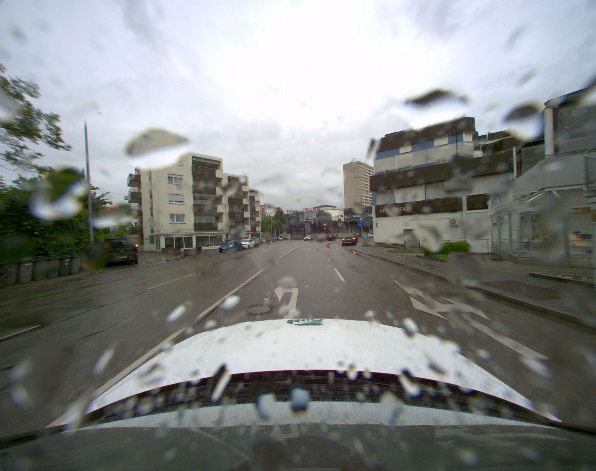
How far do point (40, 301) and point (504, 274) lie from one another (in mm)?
13980

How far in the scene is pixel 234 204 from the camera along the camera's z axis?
154 ft

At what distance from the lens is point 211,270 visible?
1089 cm

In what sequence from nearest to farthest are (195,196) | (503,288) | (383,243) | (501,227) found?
(503,288)
(501,227)
(383,243)
(195,196)

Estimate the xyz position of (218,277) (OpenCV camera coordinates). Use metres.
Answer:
(-3.20, 1.65, 8.53)

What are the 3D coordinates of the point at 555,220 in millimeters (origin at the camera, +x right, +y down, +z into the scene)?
(10359, -566, 9124)

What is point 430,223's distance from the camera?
87.6 ft

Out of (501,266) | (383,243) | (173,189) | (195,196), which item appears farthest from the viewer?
(195,196)

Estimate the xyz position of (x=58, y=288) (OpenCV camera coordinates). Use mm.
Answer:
(-8720, 1917, 7963)

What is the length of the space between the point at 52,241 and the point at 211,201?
26.3m

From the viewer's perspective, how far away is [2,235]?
8879mm

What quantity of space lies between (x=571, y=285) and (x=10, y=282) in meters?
17.1

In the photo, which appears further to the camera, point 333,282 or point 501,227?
point 501,227

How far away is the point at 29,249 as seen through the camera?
35.2 feet

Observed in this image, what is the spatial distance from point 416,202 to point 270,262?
22.1 metres

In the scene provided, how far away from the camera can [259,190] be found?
61.7 metres

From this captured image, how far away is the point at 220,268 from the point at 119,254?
8985 mm

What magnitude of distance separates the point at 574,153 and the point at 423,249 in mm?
6938

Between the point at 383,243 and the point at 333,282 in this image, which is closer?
the point at 333,282

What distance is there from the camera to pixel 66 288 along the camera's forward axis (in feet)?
26.1

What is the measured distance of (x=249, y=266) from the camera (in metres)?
11.4

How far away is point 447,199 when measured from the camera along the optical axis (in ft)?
83.4

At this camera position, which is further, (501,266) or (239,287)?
(501,266)
